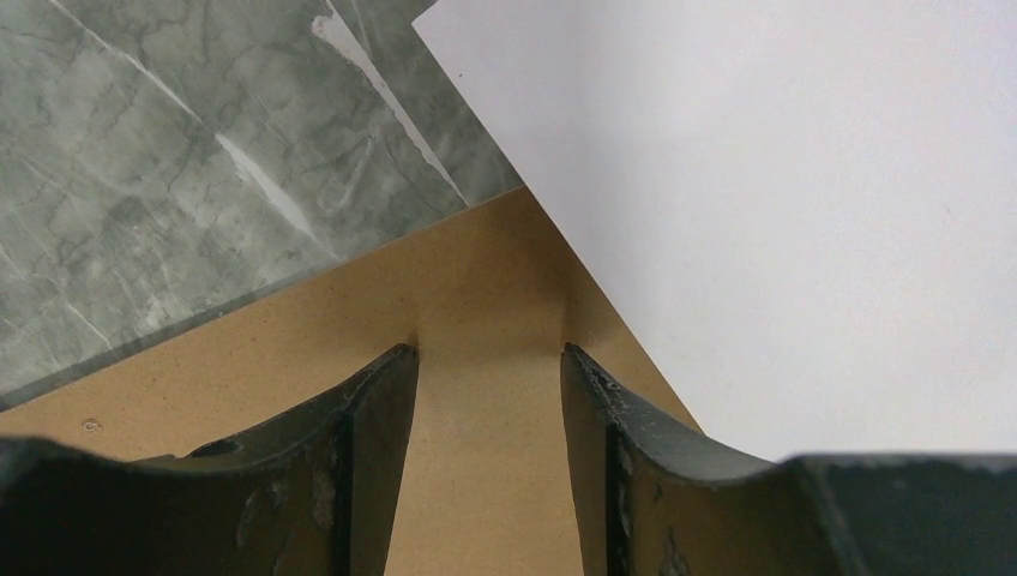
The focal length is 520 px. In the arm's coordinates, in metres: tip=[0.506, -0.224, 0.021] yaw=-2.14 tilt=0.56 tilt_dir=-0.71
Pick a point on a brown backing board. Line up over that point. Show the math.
Brown backing board: pixel (477, 291)
Going straight down, the gripper lands at: (485, 343)
Gap right in the picture: about -0.002 m
Gap up in the picture: about 0.016 m
Picture right, in the arm's axes = (cos(yaw), sin(yaw)) = (cos(-2.14), sin(-2.14)) = (-0.539, -0.842)
Picture up, in the arm's axes = (-sin(yaw), cos(yaw)) = (0.842, -0.539)
Move = gap right * picture right + gap up * picture up = -0.002 * (-0.539, -0.842) + 0.016 * (0.842, -0.539) = (0.015, -0.007) m
Target = tip + move = (0.506, -0.224) + (0.015, -0.007) = (0.521, -0.231) m
Length of the move = sqrt(0.015^2 + (-0.007)^2) = 0.017 m
Lined up before moving (within 0.02 m)? 0.017 < 0.02, so yes
